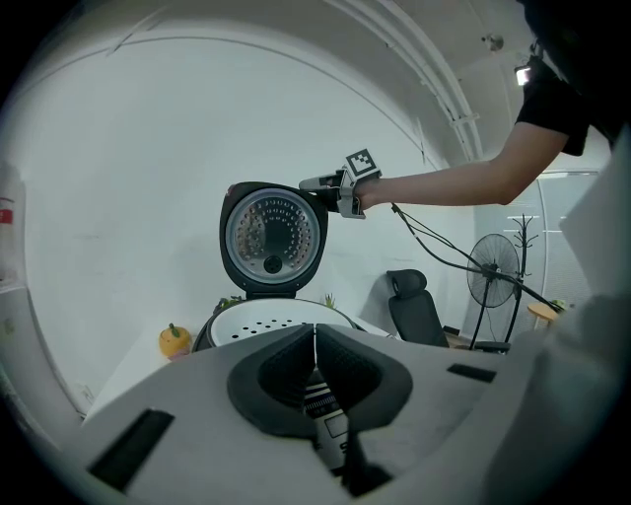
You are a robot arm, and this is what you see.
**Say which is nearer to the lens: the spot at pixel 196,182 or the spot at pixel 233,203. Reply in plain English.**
In the comparison between the spot at pixel 196,182 and the spot at pixel 233,203, the closer to the camera is the spot at pixel 233,203.

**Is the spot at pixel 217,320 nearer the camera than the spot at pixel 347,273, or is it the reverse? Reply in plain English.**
For the spot at pixel 217,320 versus the spot at pixel 347,273, closer to the camera is the spot at pixel 217,320.

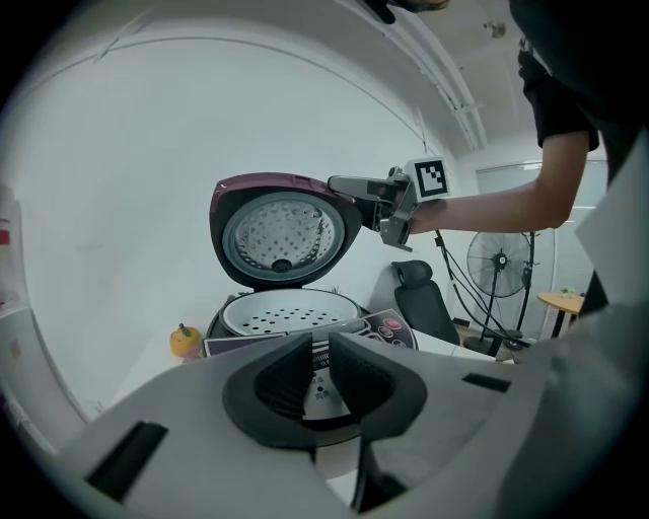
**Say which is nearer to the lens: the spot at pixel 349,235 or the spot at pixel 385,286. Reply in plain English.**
In the comparison between the spot at pixel 349,235 and the spot at pixel 385,286, the closer to the camera is the spot at pixel 349,235.

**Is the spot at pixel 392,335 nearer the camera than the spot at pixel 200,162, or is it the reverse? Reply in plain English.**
For the spot at pixel 392,335 versus the spot at pixel 200,162, closer to the camera is the spot at pixel 392,335.

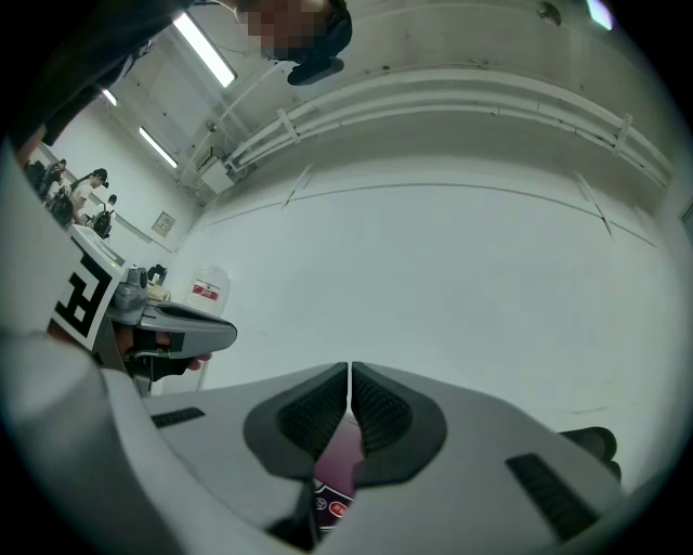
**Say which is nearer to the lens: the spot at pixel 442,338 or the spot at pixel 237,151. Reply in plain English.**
In the comparison between the spot at pixel 442,338 and the spot at pixel 237,151, the closer to the camera is the spot at pixel 442,338.

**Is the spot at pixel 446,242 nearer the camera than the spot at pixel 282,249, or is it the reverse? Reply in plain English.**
For the spot at pixel 446,242 versus the spot at pixel 282,249, closer to the camera is the spot at pixel 446,242.

